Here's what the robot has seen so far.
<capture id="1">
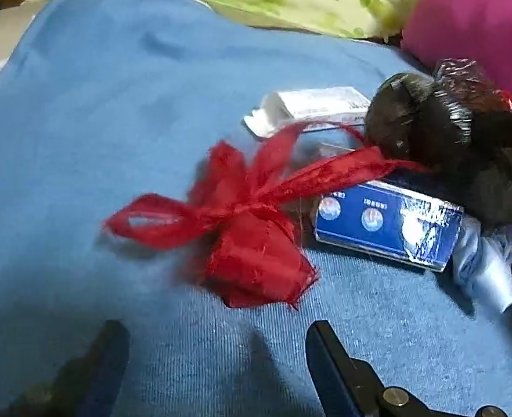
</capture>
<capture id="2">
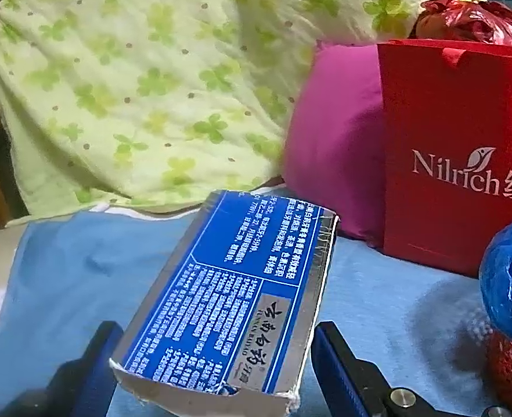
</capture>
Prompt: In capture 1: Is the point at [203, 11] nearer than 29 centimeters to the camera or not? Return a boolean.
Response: False

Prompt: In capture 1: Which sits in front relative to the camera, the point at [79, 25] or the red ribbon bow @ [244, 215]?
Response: The red ribbon bow @ [244, 215] is nearer.

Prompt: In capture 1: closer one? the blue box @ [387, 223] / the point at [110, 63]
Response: The blue box @ [387, 223] is closer to the camera.

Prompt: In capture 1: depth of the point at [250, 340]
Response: It's 15.3 centimeters away.

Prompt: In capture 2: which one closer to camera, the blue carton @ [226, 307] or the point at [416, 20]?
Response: The closer one is the blue carton @ [226, 307].

